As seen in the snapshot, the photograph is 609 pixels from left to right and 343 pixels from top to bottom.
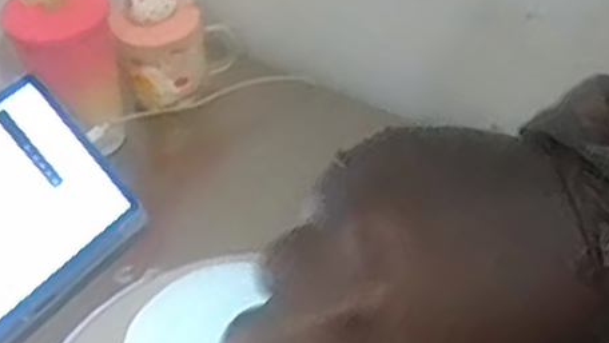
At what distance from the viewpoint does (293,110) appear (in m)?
1.055

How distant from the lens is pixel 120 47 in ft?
3.068

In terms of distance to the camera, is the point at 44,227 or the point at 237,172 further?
the point at 237,172

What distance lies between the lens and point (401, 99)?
103.0cm

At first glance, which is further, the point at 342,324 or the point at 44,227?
the point at 44,227

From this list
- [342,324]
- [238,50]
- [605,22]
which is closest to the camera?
[342,324]

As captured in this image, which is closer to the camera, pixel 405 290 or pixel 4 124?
pixel 405 290

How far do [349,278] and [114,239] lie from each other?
0.663 m

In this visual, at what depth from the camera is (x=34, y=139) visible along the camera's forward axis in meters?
0.838

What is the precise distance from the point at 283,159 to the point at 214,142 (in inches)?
3.43

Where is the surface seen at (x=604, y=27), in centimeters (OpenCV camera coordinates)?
(26.6, -12.8, 80.1)

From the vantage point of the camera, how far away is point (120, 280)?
33.43 inches

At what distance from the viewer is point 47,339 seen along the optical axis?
82.2cm

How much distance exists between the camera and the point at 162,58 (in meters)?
0.938

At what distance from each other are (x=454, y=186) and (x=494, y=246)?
19 millimetres

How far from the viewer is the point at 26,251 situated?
2.715ft

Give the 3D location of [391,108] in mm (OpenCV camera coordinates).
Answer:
(100, -72, 1039)

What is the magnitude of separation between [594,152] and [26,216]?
675mm

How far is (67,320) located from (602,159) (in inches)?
26.44

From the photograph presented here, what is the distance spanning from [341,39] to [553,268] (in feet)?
2.556

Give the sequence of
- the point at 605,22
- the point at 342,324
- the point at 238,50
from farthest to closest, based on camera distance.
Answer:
the point at 238,50
the point at 605,22
the point at 342,324

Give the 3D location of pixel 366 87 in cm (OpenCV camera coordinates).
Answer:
(7.1, -9.6, 104.0)

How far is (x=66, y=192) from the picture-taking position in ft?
2.780
